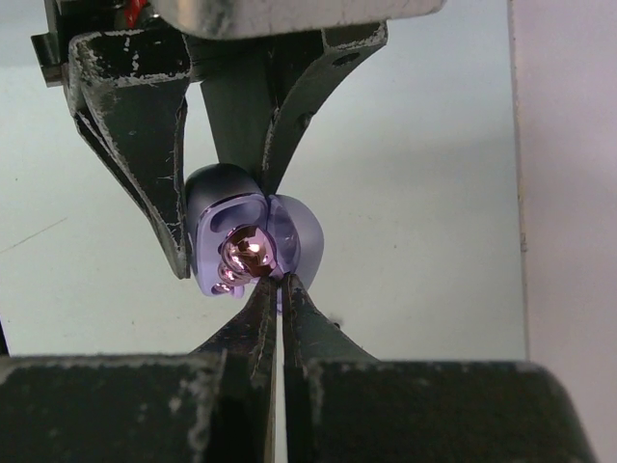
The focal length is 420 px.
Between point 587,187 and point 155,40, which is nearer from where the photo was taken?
point 155,40

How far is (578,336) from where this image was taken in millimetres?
653

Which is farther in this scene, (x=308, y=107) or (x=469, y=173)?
(x=469, y=173)

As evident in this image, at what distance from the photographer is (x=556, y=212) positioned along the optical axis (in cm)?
64.7

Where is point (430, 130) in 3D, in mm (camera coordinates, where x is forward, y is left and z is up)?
(581, -166, 138)

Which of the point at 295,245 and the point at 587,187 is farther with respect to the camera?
the point at 587,187

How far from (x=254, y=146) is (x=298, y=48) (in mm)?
45

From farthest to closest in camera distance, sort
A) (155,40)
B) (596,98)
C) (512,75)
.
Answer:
(512,75), (596,98), (155,40)

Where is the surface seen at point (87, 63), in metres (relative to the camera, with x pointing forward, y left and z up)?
(0.075, 0.042, 0.032)

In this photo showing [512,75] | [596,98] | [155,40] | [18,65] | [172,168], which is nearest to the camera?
[155,40]

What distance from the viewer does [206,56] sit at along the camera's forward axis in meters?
0.140

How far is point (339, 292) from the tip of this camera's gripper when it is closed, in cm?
39.1

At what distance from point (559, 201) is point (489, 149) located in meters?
0.129

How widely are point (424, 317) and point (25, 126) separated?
53.6 cm

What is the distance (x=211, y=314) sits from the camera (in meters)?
0.456

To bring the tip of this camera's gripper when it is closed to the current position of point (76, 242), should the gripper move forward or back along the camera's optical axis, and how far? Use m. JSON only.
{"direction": "forward", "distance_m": 0.237}

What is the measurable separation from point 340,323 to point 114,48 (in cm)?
49.2

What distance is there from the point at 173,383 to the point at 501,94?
0.713 meters

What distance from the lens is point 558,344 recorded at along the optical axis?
684mm

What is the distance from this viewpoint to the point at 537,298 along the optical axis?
0.701m

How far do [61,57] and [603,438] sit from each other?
82.8cm

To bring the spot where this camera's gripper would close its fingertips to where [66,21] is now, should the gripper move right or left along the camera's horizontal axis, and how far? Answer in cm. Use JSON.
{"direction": "left", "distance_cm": 5.2}

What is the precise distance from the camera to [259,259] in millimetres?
140

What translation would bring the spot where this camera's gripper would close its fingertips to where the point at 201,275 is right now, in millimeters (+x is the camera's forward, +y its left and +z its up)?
(17, 34, 0)

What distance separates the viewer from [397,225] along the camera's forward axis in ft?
1.860

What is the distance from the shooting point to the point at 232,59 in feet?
0.486

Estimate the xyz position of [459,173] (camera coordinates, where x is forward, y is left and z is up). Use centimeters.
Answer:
(61.2, -21.6, 8.4)
